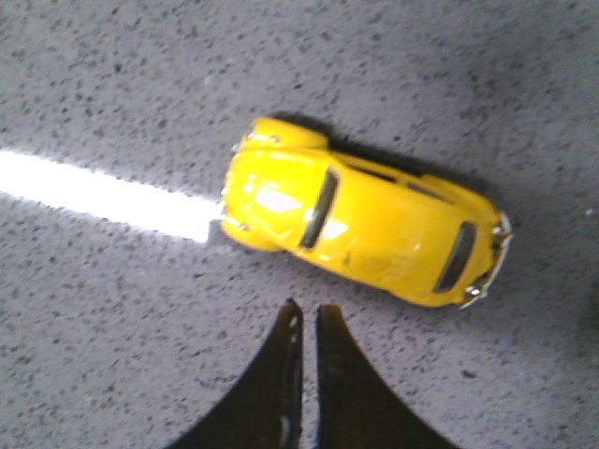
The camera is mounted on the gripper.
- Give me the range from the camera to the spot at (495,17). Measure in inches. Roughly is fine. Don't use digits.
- Seven inches.
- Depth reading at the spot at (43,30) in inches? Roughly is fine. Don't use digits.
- Seven inches.
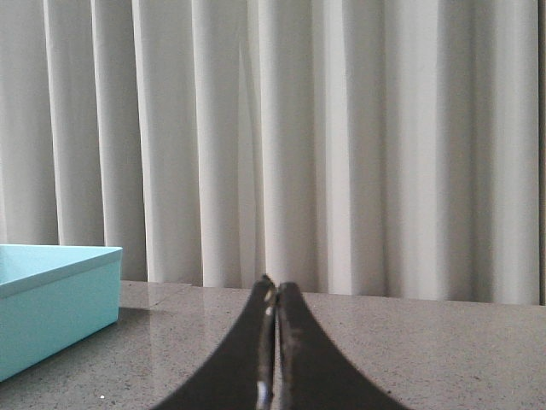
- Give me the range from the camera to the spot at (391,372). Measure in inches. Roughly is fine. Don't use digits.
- Seventeen inches.
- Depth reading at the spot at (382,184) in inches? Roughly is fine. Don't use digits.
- Twenty-seven inches.
